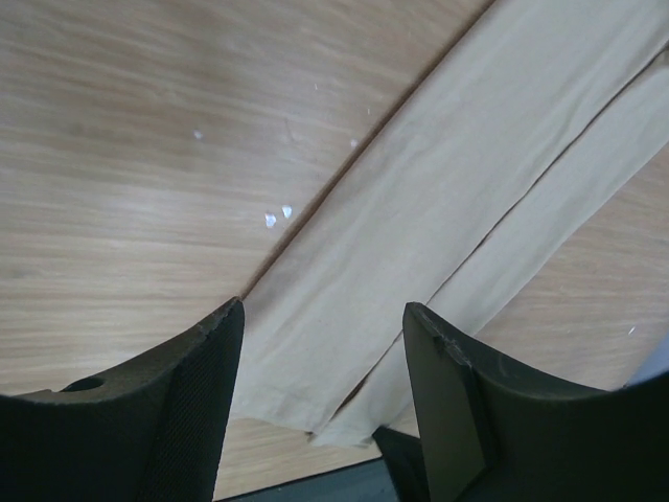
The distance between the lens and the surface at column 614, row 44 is 10.5 in.
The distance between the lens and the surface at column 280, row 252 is 9.4 in.
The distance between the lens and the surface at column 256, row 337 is 10.4 in.
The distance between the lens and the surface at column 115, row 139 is 6.6 in.
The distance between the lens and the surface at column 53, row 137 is 6.2 in.
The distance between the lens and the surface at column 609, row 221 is 15.7 in.
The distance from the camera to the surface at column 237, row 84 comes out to 7.0 in.
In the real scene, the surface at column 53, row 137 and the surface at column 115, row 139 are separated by 0.8 in, point to point.
